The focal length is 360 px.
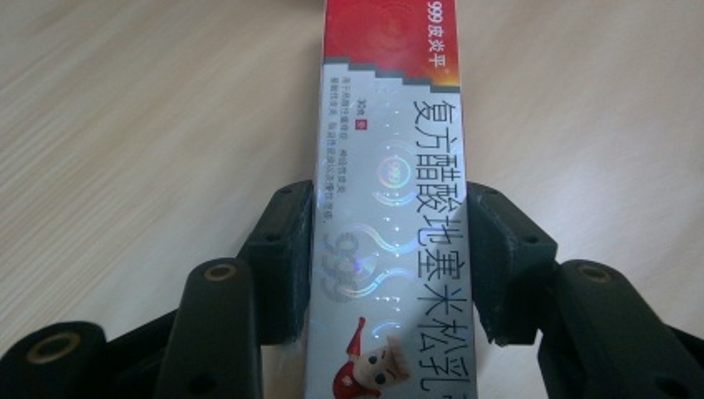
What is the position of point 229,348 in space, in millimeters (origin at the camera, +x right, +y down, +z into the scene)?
(-18, 22, 52)

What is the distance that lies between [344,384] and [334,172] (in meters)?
0.05

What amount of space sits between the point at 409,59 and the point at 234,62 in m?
0.07

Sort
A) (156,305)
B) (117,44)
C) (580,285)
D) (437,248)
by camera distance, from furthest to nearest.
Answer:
(117,44), (156,305), (437,248), (580,285)

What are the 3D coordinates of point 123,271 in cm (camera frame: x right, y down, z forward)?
(-7.4, 2.3, 11.6)

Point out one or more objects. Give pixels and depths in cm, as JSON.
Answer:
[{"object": "long medicine box", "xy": [391, 108], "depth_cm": 9.6}]

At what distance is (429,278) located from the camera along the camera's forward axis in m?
0.09

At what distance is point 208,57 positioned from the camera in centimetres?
13.7

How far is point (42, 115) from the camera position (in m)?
0.13

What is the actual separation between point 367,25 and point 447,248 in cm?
6.6

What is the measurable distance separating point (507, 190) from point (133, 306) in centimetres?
12.6

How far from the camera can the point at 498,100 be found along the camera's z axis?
12.7 cm

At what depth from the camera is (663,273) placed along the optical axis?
112mm

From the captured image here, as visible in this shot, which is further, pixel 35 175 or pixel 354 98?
pixel 35 175

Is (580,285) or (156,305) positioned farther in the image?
(156,305)

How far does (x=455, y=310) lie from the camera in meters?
0.08

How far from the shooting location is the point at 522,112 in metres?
0.13

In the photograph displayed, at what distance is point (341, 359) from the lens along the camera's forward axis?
0.08 metres
